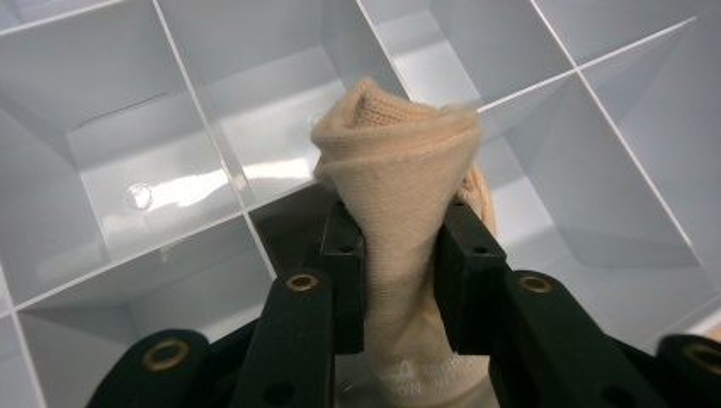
Q: What depth would a depth sensor at the camera report for the rolled beige sock located at <400, 160> (centimeters)? Round it.
A: 8 cm
Q: Is the point at <160, 266> or is the point at <342, 237> the farther one from the camera?
A: the point at <160, 266>
Q: How far away does the point at <293, 175> sit from the point where this was shot (centimeters)? Round it.
A: 16 cm
Q: Work out how far the point at <291, 143> is from the rolled beige sock located at <400, 160>. Answer in centimeters. Round it.
A: 10 cm
Q: Depth reading at the point at <291, 143> (centimeters)? Round it.
A: 17 cm
